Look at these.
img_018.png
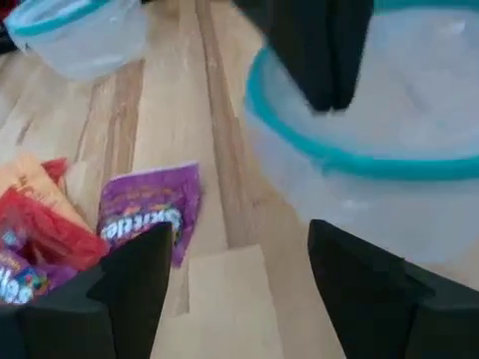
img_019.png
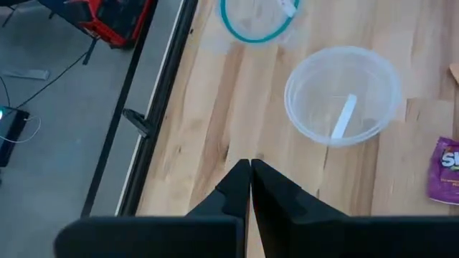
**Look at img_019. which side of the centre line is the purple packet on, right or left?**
right

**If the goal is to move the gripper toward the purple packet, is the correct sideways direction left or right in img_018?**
left

